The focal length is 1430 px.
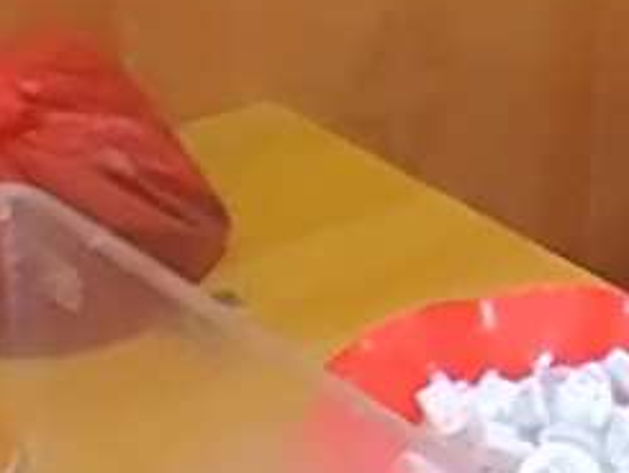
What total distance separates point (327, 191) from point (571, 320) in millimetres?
294

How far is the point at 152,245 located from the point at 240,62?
288 mm

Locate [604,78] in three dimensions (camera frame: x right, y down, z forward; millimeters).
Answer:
(279, -152, 1364)

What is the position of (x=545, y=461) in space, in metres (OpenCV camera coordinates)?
(0.093, 0.091, 0.571)

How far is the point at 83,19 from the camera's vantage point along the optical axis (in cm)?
100.1

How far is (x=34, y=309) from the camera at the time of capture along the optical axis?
0.60m

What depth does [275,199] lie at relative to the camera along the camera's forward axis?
3.051 ft

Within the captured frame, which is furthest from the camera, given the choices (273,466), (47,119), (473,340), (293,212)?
(293,212)

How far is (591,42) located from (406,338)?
767 millimetres

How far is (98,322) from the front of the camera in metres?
0.59

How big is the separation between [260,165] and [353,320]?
0.12 metres

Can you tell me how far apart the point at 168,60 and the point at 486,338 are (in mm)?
443

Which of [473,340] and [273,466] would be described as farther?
[473,340]

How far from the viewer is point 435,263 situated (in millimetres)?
887

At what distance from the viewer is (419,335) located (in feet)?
2.12

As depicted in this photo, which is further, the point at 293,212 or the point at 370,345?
the point at 293,212

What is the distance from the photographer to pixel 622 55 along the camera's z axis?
1.35 metres

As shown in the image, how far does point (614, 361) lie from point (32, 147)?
34.0cm

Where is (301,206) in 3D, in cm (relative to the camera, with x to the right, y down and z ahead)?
(-0.8, -1.9, 92.7)

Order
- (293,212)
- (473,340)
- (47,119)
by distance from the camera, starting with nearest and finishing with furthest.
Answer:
1. (473,340)
2. (47,119)
3. (293,212)

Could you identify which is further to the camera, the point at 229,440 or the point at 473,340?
the point at 473,340

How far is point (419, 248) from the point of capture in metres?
0.89

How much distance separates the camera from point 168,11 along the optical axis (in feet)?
3.34
